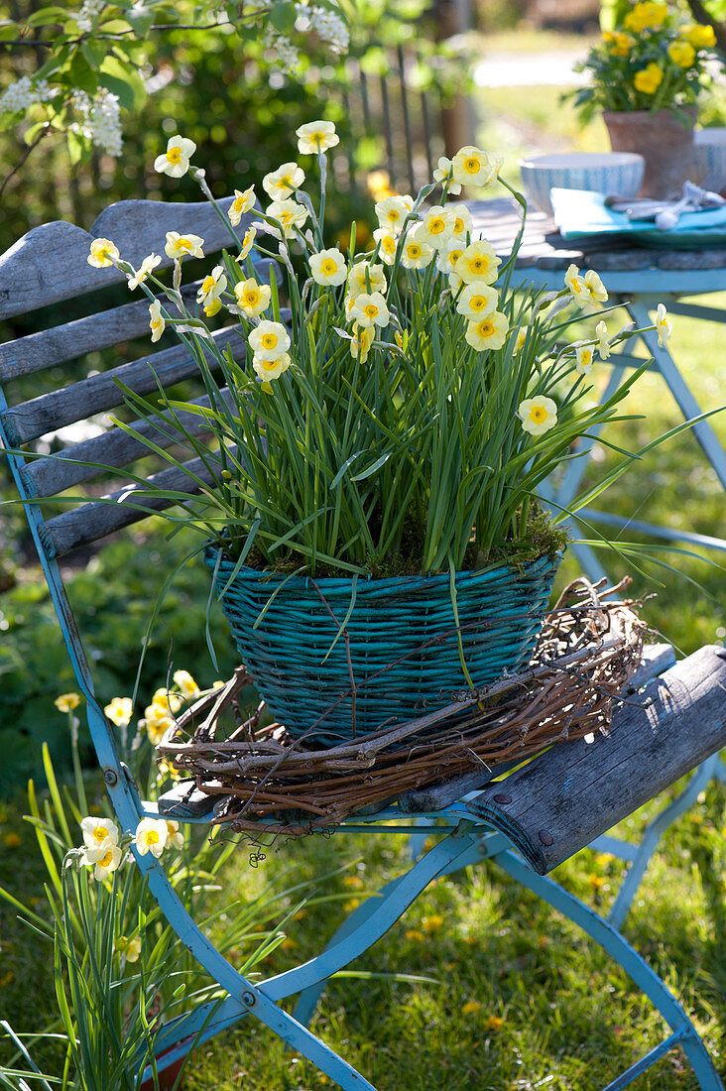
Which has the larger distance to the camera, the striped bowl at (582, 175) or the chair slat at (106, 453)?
The striped bowl is farther.

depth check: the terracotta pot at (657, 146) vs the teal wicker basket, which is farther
Probably the terracotta pot.

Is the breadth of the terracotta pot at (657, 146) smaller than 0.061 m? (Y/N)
N

